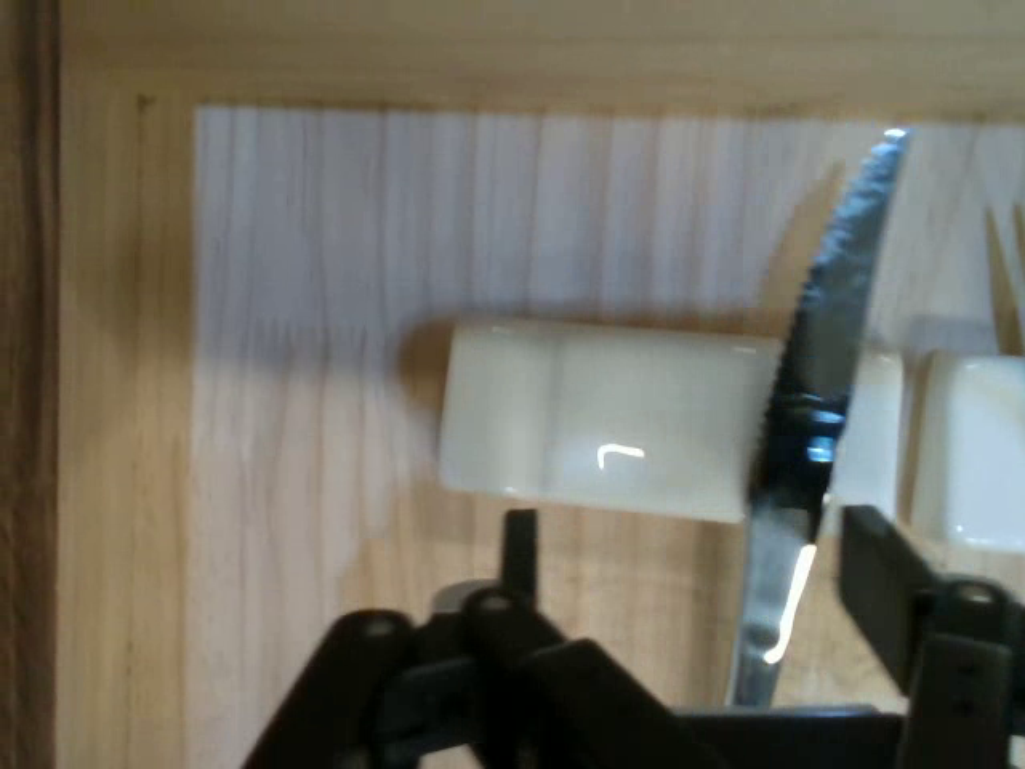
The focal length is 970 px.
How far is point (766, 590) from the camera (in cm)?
22.9
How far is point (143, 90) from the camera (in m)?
0.256
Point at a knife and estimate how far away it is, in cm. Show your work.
Location: (812, 391)
Endpoints: (767, 405), (845, 423)
Apparent size = √((845 − 767)² + (423 − 405)²) = 80 px
True size ≈ 1.7 cm
Distance = focal length × true size ÷ apparent size = 970 × 1.7 ÷ 80 = 20.6 cm
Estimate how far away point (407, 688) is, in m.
0.122
